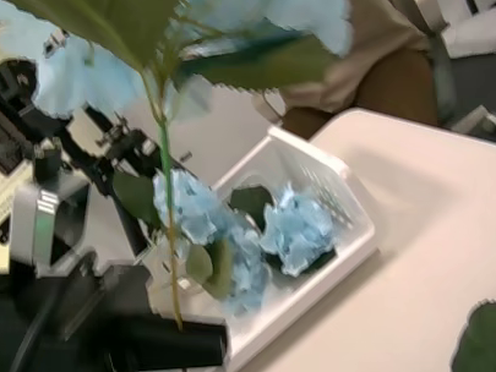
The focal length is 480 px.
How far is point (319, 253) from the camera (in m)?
0.642
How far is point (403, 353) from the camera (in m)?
0.481
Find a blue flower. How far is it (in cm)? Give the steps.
Location: (296, 228)
Endpoints: (271, 253), (323, 206)
Size in the image = sqrt((323 - 271)^2 + (253 - 206)^2) = 70 px
Real size: about 9.9 cm
Depth = focal length * real size / size in the image = 480 * 9.9 / 70 = 67.9 cm
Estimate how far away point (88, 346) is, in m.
0.249
